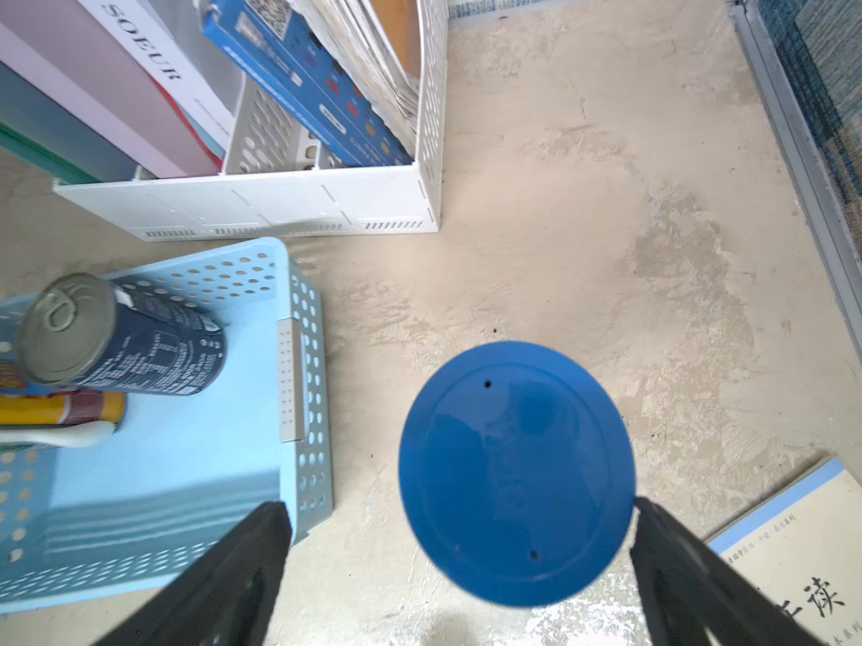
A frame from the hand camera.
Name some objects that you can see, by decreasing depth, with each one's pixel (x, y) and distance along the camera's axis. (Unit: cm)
1. white plastic basket: [236, 203], 32.8 cm
2. dark blue tin can: [88, 330], 25.2 cm
3. white book: [165, 37], 25.1 cm
4. blue book: [274, 44], 23.6 cm

